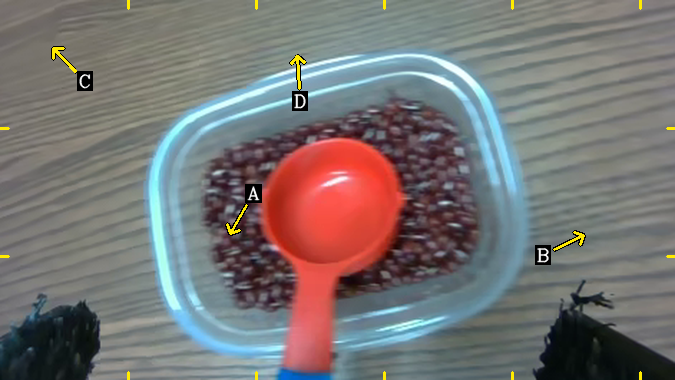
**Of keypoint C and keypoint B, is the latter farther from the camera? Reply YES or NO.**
NO.

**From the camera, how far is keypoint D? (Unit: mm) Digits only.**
283

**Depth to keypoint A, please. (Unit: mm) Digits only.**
238

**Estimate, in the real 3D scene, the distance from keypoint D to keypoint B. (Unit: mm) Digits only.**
190

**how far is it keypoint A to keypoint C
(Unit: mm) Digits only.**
203

